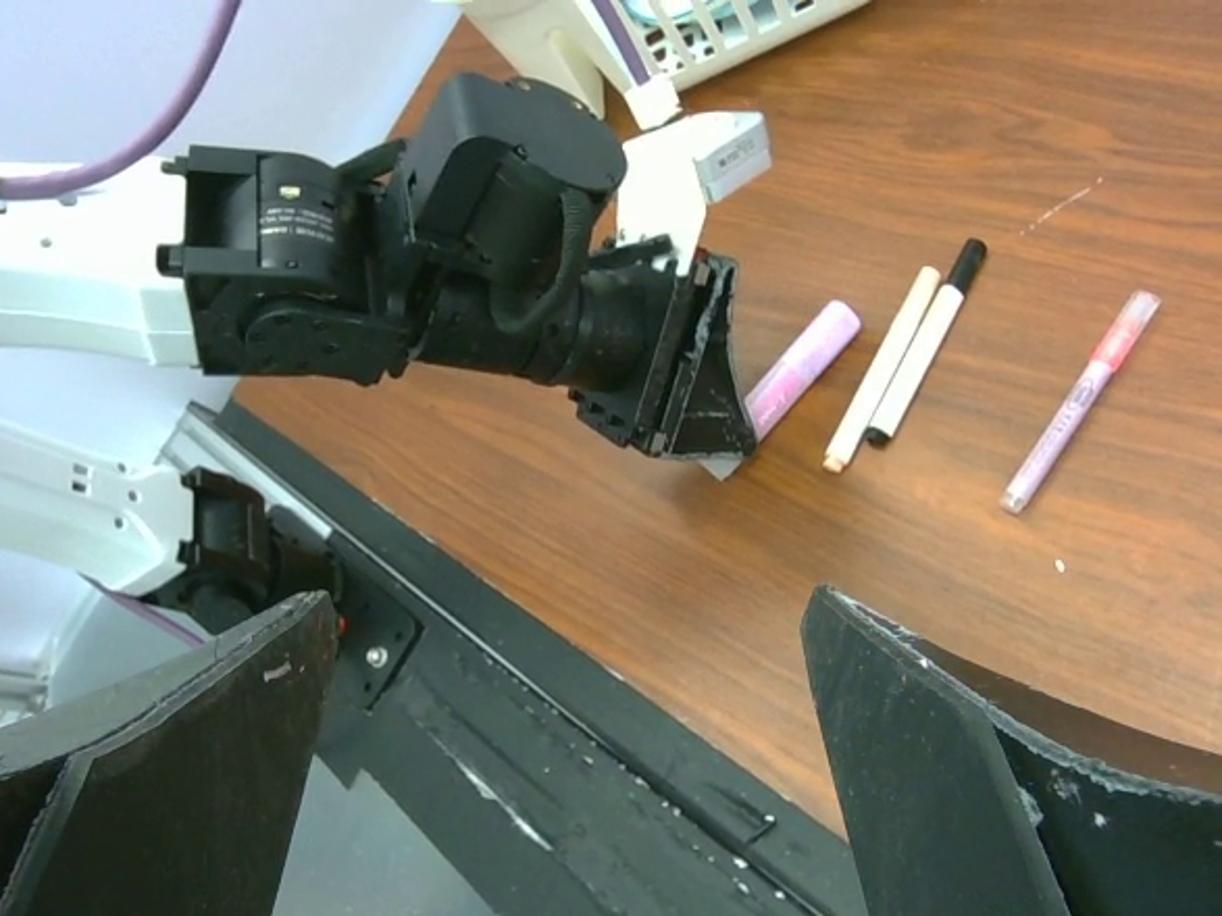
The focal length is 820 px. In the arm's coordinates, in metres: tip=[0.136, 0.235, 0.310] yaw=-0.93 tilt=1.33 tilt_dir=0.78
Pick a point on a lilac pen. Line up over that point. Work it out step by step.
Lilac pen: at (1141, 307)
Spot straight below the gripper: (891, 767)
Offset right in the picture ≈ 0.147 m
Offset up in the picture ≈ 0.197 m
Picture right, in the arm's axes = (cos(yaw), sin(yaw)) = (cos(-0.93), sin(-0.93)) = (0.598, -0.802)
Picture up, in the arm's axes = (-sin(yaw), cos(yaw)) = (0.802, 0.598)
Move = offset right × picture right + offset up × picture up = 0.147 × (0.598, -0.802) + 0.197 × (0.802, 0.598) = (0.246, 0.000) m
New position = tip + move = (0.136, 0.235) + (0.246, 0.000) = (0.382, 0.235) m
Length of the move = √(0.246² + 0.000²) = 0.246 m
Lined up before the move (within 0.02 m)? 0.246 ≥ 0.02, so no
